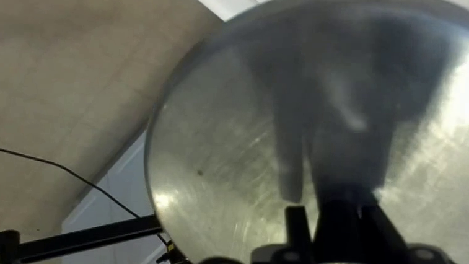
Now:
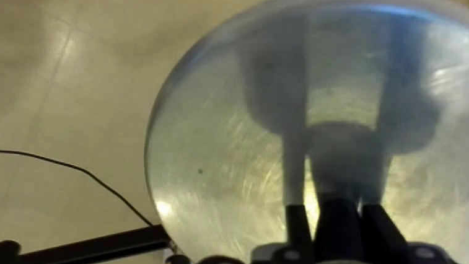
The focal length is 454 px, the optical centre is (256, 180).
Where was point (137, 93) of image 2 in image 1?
[40, 76]
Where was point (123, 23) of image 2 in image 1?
[30, 5]
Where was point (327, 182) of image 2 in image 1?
moved
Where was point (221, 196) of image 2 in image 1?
moved
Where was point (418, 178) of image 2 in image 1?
moved
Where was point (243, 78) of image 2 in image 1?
moved
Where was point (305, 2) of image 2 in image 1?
moved
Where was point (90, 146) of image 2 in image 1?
out of view
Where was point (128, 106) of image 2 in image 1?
[29, 88]
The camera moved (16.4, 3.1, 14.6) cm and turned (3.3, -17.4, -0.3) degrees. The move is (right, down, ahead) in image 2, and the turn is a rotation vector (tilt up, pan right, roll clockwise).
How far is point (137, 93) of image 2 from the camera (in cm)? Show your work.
Match in image 1: (40, 76)
Lens distortion: small
Corrected for the turn = (40, 76) rotated by (-3.3, 17.4, 0.3) degrees = (194, 111)
Parallax in x = 194 − 137 = 57 px
Pixels from centre = 194 − 256 = -62 px
Depth = (focal length × move right − pixels from centre × move ahead) / parallax = (454 × 16.4 − (-62) × 14.6) / 57 = (7445.6 − (-905.2)) / 57 = 8350.8 / 57 = 146.5 cm
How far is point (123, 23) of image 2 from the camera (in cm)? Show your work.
Match in image 1: (30, 5)
Lens distortion: small
Corrected for the turn = (30, 5) rotated by (-3.3, 17.4, 0.3) degrees = (187, 48)
Parallax in x = 187 − 123 = 64 px
Pixels from centre = 187 − 256 = -69 px
Depth = (focal length × move right − pixels from centre × move ahead) / parallax = (454 × 16.4 − (-69) × 14.6) / 64 = (7445.6 − (-1007.4)) / 64 = 8453 / 64 = 132.1 cm
